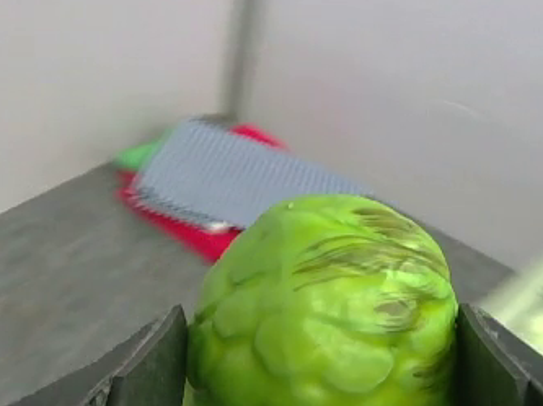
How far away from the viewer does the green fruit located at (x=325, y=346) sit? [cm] 11.9 cm
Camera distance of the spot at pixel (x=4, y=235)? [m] 0.747 m
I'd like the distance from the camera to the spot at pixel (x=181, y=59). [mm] 934 mm
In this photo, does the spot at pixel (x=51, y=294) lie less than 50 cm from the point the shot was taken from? No
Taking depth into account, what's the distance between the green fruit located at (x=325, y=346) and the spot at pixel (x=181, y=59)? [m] 0.858 m
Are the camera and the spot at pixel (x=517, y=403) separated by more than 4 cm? Yes
